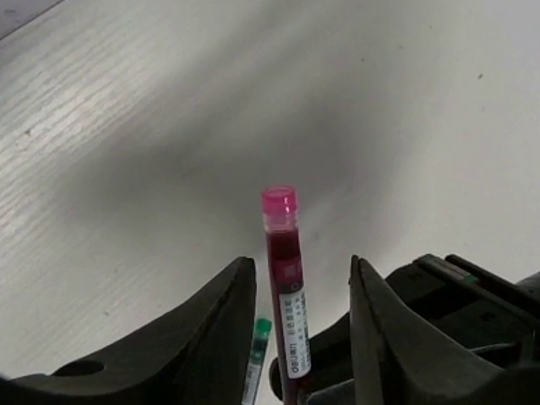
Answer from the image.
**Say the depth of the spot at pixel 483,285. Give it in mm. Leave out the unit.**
204

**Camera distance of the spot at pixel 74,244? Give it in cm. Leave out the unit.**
27.3

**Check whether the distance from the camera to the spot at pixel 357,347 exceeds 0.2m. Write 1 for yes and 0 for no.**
0

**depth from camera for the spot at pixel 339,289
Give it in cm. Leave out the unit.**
40.0

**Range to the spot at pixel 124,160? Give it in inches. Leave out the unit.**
10.9

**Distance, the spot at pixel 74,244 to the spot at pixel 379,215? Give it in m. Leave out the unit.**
0.221

